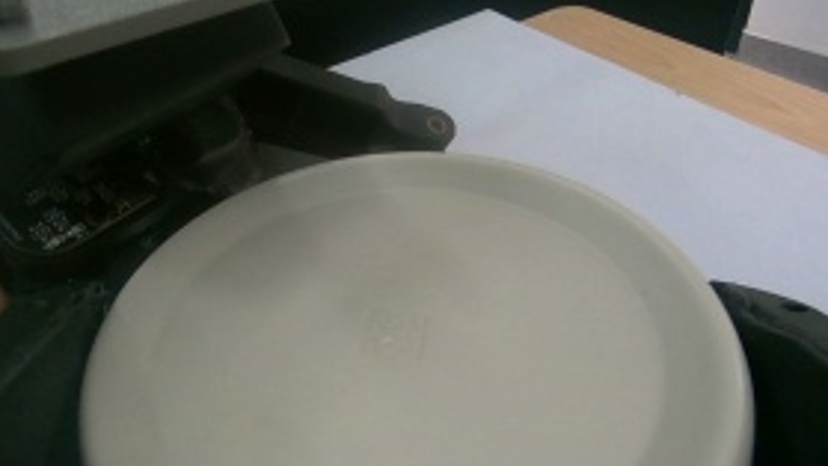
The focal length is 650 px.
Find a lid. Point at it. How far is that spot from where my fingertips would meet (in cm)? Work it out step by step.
Where the fingertips would meet: pixel (391, 310), depth ≈ 11.2 cm
Lid: pixel (416, 414), depth ≈ 6.8 cm
Ahead = object depth − fingertip depth = 6.8 − 11.2 = -4.4 cm
Right of the fingertips ≈ -0.1 cm
Down from the fingertips ≈ 0.8 cm
Distance = √(ahead² + right² + down²) = √((-4.4)² + (-0.1)² + 0.8²) = 4.5 cm
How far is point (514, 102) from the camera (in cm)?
44.8
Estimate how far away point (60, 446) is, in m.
0.072
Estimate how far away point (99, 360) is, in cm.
7.5
